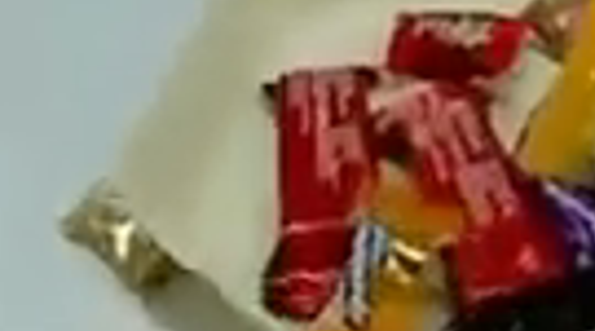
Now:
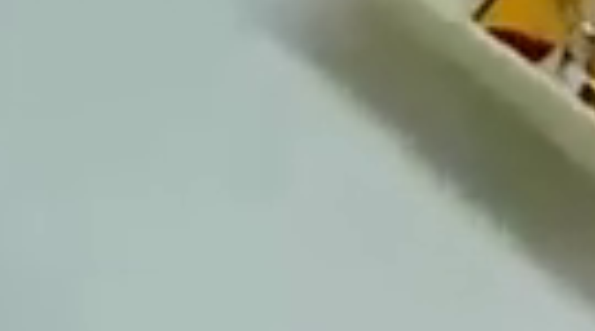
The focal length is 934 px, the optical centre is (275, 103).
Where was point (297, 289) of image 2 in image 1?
out of view
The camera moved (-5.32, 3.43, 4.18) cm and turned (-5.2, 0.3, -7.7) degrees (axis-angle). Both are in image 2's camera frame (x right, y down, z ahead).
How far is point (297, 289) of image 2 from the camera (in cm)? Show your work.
In image 1: out of view, so can't triangulate
Estimated depth ≈ 17.7 cm
